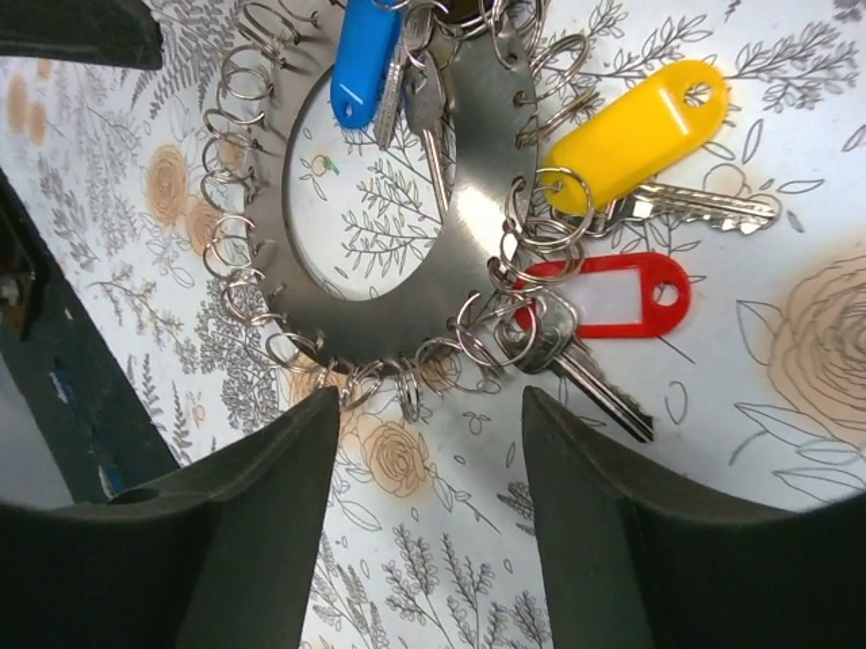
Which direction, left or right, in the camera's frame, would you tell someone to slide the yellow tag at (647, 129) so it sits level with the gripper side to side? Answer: left
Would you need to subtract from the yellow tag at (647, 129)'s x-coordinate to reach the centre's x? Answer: yes
